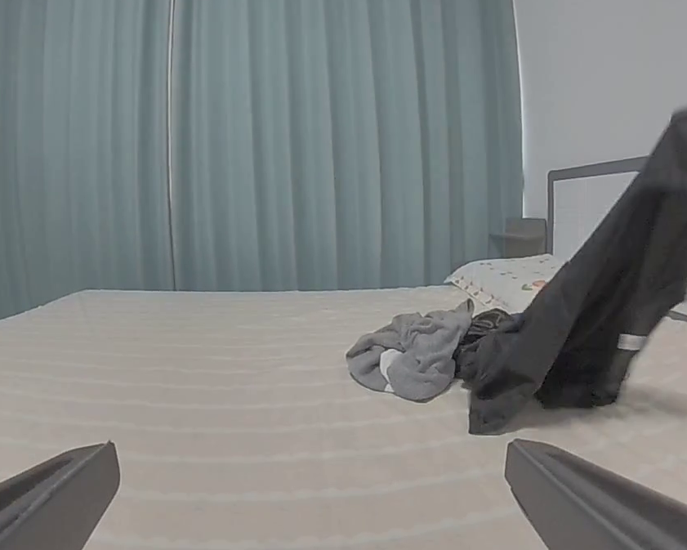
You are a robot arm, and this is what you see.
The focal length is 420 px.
What's the 3D distance point 517,272 to point 360,113? A rough figure will do.
Around 104 cm, point to point.
What depth would a depth sensor at the camera report for point 360,113? A rough figure will do.
Around 188 cm.
How far is point 517,272 from me, looking through this camera? A rough figure will do.
Somewhere near 134 cm.
